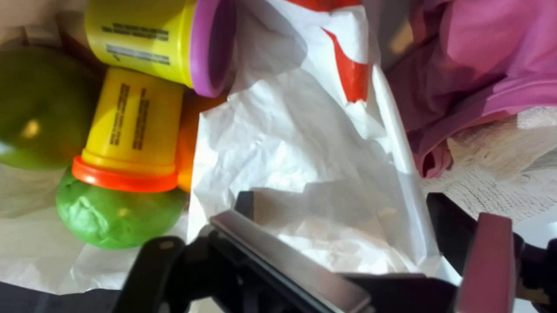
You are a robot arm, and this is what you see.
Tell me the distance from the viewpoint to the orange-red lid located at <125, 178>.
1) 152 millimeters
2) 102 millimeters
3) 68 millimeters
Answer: 1
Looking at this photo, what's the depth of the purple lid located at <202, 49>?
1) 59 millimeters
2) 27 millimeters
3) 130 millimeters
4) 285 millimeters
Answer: 3
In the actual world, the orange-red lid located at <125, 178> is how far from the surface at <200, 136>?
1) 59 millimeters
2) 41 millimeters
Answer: 2
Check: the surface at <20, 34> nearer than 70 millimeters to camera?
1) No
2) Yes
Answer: 1
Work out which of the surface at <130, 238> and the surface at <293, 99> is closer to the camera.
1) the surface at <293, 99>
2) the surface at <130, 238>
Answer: 1
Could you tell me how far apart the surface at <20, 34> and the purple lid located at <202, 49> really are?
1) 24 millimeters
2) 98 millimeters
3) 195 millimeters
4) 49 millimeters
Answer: 2
